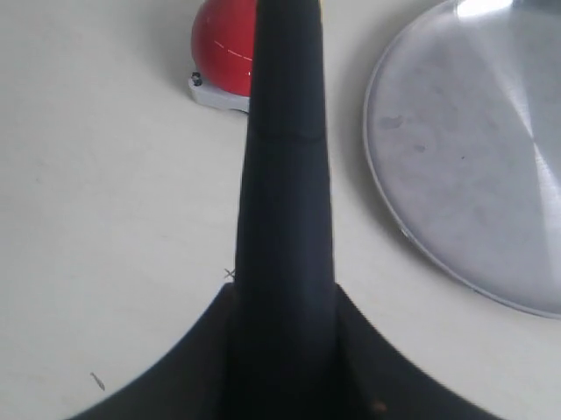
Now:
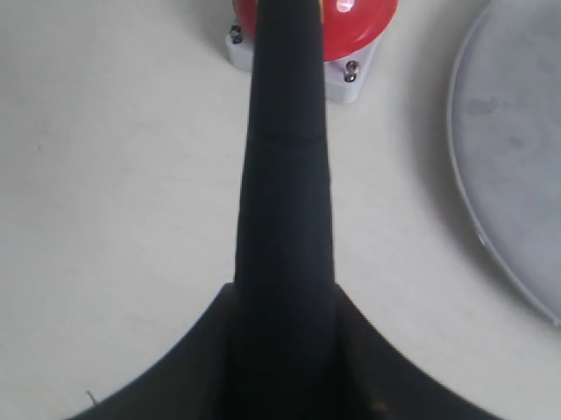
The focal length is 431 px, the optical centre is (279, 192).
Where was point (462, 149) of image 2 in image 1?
[378, 155]
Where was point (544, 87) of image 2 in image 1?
[437, 105]
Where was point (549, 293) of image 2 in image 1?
[451, 259]
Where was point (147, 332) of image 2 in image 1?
[138, 321]
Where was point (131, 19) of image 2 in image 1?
[108, 71]
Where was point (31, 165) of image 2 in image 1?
[30, 195]
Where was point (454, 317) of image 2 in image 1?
[382, 285]
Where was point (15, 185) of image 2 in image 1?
[17, 212]
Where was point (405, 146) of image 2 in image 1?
[336, 157]
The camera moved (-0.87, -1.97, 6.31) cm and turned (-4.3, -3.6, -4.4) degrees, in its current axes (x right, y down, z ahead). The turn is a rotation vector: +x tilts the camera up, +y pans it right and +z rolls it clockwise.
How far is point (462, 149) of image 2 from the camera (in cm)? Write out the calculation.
In image 1: (378, 155)
Lens distortion: small
Corrected for the turn = (378, 155) rotated by (4.3, 3.6, 4.4) degrees = (412, 130)
Disparity in x = 412 - 462 = -50 px
Pixels from centre = 412 - 279 = 133 px
Depth = (focal length · move right - pixels from centre · move ahead) / disparity = (431 · (-0.87) - 133 · 6.31) / (-50) = (-374.97 - 839.23) / (-50) = -1214.2 / (-50) = 24.3 cm
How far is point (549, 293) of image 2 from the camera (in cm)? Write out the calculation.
In image 1: (451, 259)
Lens distortion: small
Corrected for the turn = (451, 259) rotated by (4.3, 3.6, 4.4) degrees = (477, 242)
Disparity in x = 477 - 549 = -72 px
Pixels from centre = 477 - 279 = 198 px
Depth = (focal length · move right - pixels from centre · move ahead) / disparity = (431 · (-0.87) - 198 · 6.31) / (-72) = (-374.97 - 1249.38) / (-72) = -1624.35 / (-72) = 22.6 cm
